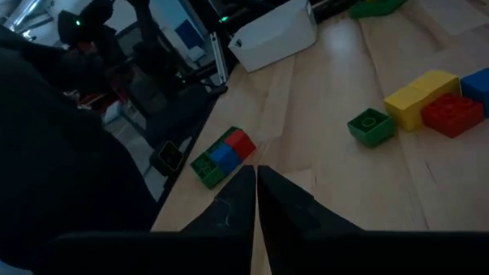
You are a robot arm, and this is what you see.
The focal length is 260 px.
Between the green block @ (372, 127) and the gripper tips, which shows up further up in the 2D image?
The green block @ (372, 127) is further up in the 2D image.
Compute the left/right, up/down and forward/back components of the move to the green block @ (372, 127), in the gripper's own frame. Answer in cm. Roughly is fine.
It's 13 centimeters right, 4 centimeters down and 16 centimeters forward in the gripper's frame.
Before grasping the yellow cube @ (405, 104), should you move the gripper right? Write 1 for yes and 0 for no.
1
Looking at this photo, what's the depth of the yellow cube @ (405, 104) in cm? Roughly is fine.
The depth is 26 centimeters.
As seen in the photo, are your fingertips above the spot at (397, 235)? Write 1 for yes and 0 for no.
1.
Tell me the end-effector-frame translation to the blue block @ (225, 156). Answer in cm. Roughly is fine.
In the end effector's own frame, reaching the blue block @ (225, 156) takes a move of 2 centimeters left, 11 centimeters down and 24 centimeters forward.
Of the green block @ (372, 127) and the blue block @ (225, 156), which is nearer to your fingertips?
It's the green block that's closer.
